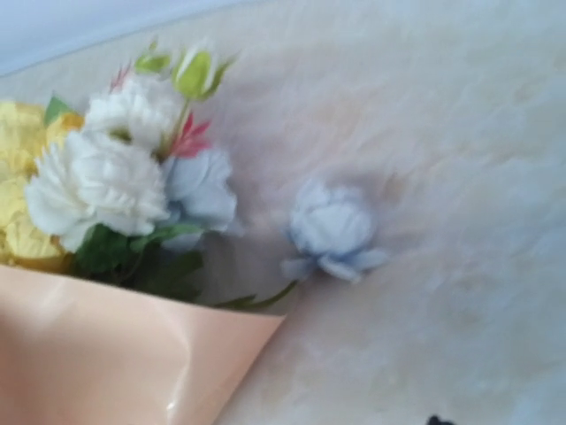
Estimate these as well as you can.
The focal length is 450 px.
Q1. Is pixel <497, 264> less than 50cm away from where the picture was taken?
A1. yes

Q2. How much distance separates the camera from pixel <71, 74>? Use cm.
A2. 48.1cm

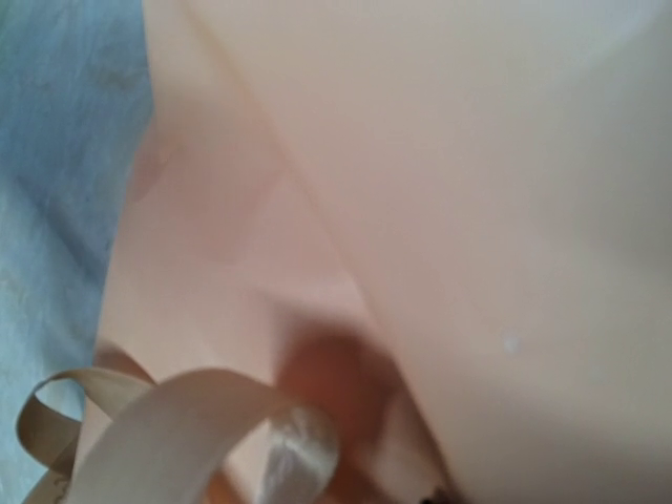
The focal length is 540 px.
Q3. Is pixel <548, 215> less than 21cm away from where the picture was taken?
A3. yes

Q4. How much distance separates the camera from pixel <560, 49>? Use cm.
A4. 13.1cm

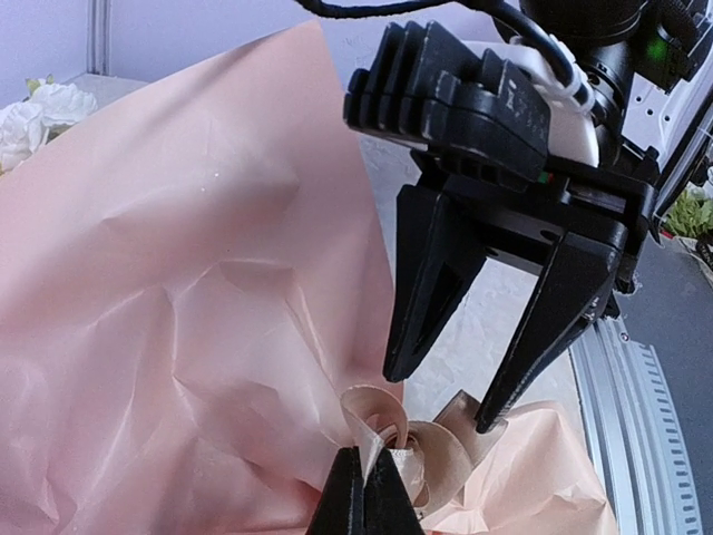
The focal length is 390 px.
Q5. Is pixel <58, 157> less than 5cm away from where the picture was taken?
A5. no

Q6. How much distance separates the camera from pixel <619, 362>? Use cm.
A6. 30.2cm

